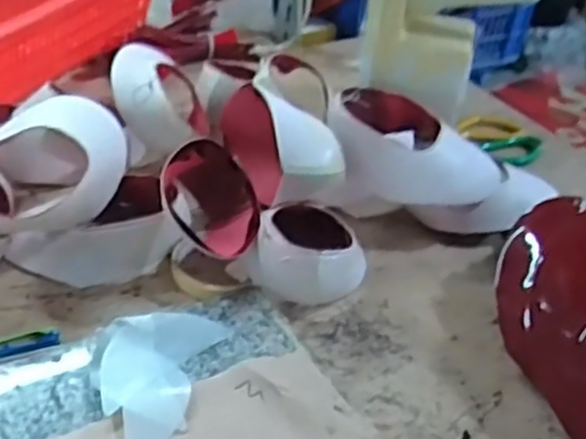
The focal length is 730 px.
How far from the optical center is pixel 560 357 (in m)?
0.534

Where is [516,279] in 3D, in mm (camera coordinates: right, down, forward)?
(180, 49, 595)

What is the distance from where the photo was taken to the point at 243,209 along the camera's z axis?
697mm

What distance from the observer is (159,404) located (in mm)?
502

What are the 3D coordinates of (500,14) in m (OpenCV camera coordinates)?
(0.342, -0.339, 1.218)

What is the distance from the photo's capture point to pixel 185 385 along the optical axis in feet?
1.690

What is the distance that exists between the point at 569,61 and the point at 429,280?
221.4cm

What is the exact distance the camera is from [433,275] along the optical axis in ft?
2.265

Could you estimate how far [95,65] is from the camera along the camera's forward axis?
89.5cm

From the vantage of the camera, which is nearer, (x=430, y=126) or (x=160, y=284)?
(x=160, y=284)

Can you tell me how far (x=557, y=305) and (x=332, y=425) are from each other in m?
0.202

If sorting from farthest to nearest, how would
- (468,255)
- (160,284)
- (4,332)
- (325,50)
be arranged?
(325,50) → (468,255) → (160,284) → (4,332)

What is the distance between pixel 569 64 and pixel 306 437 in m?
2.442

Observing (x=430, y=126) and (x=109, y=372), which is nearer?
(x=109, y=372)

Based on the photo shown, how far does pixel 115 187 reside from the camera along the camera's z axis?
0.657 meters

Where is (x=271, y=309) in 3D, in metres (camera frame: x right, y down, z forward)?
(-0.018, 0.074, 0.602)

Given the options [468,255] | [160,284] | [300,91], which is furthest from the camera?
[300,91]

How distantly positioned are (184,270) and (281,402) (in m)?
0.178

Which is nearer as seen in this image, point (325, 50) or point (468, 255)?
point (468, 255)

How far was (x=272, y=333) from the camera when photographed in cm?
57.9

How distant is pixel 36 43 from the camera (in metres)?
0.786

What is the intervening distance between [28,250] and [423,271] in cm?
35.8

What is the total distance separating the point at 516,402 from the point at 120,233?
34.9cm
